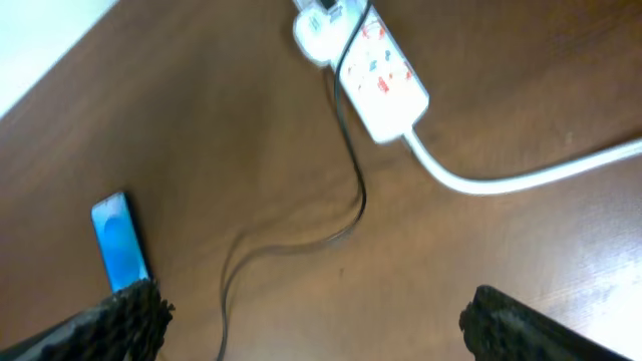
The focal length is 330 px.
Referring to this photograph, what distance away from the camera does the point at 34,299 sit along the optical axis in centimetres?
52.7

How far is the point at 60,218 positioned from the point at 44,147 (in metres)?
0.122

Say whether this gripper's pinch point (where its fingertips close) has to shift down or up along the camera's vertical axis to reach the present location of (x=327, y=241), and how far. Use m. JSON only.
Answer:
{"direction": "down", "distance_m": 0.036}

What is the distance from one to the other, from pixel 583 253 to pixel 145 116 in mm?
542

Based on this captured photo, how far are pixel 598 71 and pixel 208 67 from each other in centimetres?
42.9

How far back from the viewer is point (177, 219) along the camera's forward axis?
44.0cm

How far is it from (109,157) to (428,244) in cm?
46.3

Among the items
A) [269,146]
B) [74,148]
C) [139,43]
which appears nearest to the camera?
[269,146]

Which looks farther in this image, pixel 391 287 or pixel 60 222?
pixel 60 222

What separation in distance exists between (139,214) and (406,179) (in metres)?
0.370

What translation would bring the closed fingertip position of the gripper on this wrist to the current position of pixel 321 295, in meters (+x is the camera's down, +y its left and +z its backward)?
(0.098, -0.004, -0.277)

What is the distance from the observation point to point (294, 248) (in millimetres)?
384

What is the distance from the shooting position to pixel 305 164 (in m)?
0.383

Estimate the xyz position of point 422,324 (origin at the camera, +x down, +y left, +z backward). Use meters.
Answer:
(0.151, -0.109, -0.336)

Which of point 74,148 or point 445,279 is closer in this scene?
point 445,279

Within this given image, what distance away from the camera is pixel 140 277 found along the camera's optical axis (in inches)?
17.63

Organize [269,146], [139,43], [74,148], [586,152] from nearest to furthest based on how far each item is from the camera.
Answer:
[586,152]
[269,146]
[139,43]
[74,148]

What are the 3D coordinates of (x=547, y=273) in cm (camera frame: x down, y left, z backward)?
(8.8, -21.5, -30.3)

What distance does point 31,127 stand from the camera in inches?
21.42

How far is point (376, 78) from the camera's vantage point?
1.091 ft

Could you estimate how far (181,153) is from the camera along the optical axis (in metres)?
0.442

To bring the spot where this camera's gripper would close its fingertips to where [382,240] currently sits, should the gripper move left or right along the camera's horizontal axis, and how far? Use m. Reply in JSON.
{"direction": "right", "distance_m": 0.070}

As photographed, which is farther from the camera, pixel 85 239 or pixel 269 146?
pixel 85 239

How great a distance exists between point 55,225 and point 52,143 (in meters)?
0.132

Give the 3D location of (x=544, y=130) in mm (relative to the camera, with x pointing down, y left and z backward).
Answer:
(-46, -215, -307)

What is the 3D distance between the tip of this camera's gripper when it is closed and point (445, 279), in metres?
0.278

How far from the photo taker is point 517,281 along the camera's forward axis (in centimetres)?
31.0
